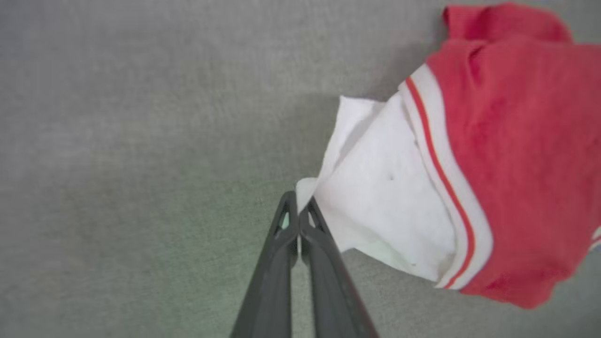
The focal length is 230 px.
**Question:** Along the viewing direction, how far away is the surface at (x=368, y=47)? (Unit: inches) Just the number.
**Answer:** 6.1

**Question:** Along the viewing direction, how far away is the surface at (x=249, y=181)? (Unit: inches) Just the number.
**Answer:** 5.3

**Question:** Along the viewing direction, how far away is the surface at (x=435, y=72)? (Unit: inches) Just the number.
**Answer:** 4.9

